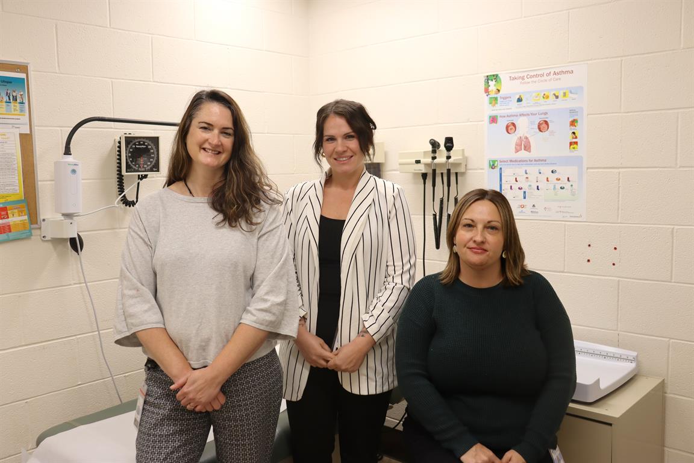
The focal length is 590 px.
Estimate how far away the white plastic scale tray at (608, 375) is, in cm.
227.5
